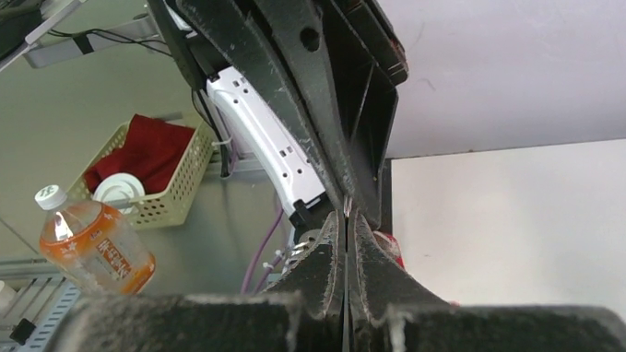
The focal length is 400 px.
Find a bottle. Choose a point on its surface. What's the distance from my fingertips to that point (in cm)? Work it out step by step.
Where the fingertips would meet: pixel (346, 222), depth ≈ 14.9 cm
Bottle: pixel (90, 243), depth ≈ 52.0 cm
Forward = object depth - fingertip depth = 52.0 - 14.9 = 37.1 cm
Right of the fingertips ≈ -34.2 cm
Down from the fingertips ≈ 7.1 cm
Total distance = √(forward² + right² + down²) = √(37.1² + (-34.2)² + 7.1²) = 51.0 cm
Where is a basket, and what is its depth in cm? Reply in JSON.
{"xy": [159, 209], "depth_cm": 68.6}
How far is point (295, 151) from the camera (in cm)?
48.8
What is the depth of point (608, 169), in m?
0.649
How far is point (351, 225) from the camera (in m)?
0.129
